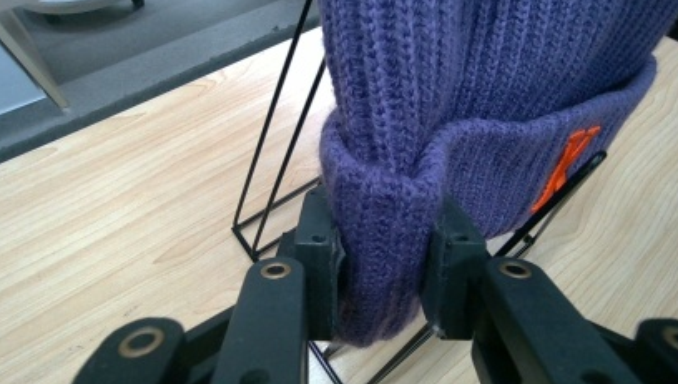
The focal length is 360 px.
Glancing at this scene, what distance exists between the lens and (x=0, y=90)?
104.1cm

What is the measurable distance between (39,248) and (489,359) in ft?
1.140

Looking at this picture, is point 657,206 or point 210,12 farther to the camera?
point 210,12

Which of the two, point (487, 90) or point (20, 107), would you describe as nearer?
point (487, 90)

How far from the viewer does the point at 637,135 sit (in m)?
0.365

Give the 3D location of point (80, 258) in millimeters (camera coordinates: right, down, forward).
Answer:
(-205, 53, 282)

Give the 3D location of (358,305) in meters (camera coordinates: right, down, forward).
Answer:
(0.005, 0.028, 0.088)

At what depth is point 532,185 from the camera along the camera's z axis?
0.113 metres

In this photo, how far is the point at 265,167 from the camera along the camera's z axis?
0.335 meters

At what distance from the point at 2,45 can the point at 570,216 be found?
137.4cm

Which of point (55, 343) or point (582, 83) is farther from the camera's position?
point (55, 343)

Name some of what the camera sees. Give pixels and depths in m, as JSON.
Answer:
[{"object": "folded cuff", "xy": [384, 243], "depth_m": 0.077}]

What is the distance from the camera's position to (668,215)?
312 mm

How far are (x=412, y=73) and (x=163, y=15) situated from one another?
1.763 m

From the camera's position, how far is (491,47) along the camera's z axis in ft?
0.264

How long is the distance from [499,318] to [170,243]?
28.3cm

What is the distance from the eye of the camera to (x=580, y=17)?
0.261ft

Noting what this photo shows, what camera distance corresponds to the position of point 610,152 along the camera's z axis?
1.153ft
